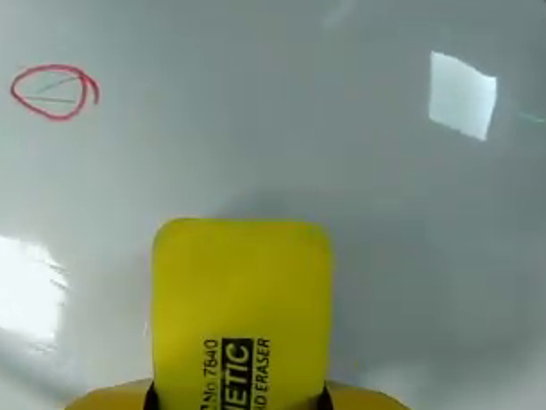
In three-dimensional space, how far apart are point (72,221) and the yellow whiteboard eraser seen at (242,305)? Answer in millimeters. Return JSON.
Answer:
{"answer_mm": 81}
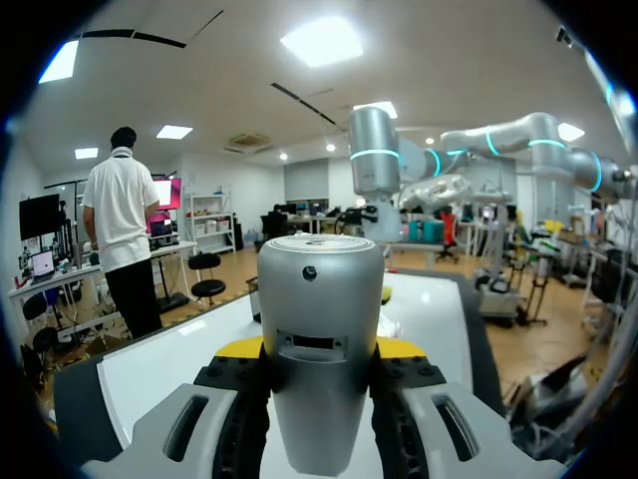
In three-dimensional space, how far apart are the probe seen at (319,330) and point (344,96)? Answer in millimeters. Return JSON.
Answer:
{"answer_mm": 3190}
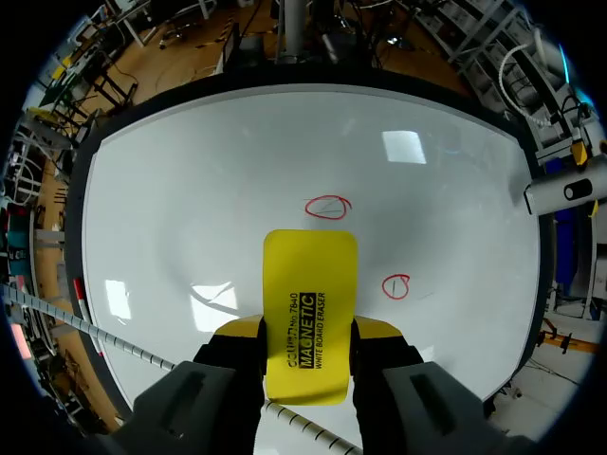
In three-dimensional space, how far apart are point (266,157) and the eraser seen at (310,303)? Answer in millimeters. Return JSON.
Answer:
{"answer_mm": 150}
